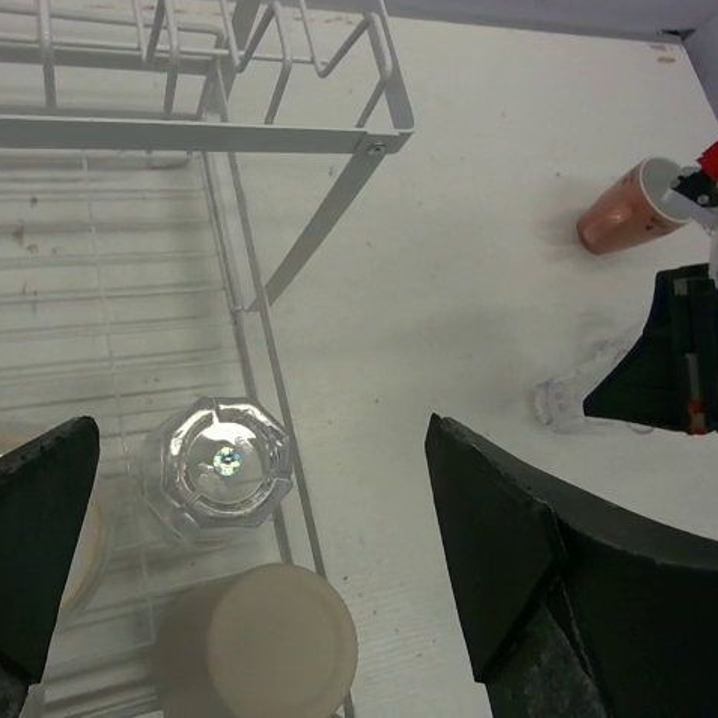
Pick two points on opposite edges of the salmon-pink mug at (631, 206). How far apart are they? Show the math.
Physical size ≈ 5.9 cm
Opposite edges: (622, 179), (643, 242)
Size in the image = √((643 − 622)² + (242 − 179)²) = 66 px
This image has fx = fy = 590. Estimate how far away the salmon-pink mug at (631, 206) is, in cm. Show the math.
Depth = focal length × physical size ÷ size in the image = 590 × 5.9 ÷ 66 = 52.7 cm
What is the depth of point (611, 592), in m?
0.071
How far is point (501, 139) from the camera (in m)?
0.596
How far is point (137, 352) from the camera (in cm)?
42.0
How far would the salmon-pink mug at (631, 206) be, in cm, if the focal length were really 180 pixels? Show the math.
Depth = focal length × physical size ÷ size in the image = 180 × 5.9 ÷ 66 = 16.1 cm
